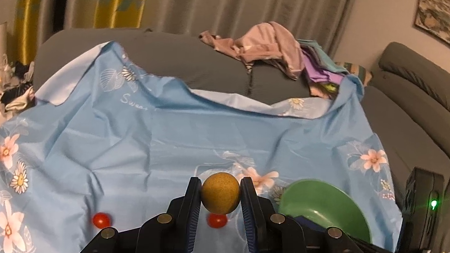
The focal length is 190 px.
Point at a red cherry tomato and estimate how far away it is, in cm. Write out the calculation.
Position in the image: (215, 221)
Edge pixels: (206, 220), (227, 222)
Apparent size = √((227 - 206)² + (222 - 220)²) = 21 px
Real size ≈ 3.3 cm
Distance from the camera = focal length · real size / apparent size = 190 · 3.3 / 21 = 29.9 cm
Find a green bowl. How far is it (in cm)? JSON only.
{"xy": [315, 200], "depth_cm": 34.5}
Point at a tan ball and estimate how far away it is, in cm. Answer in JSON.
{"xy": [220, 187], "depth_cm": 10.7}
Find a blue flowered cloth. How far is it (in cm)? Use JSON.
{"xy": [114, 138], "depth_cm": 37.0}
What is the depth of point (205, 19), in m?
0.87
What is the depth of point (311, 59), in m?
0.67
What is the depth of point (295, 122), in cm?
63.9
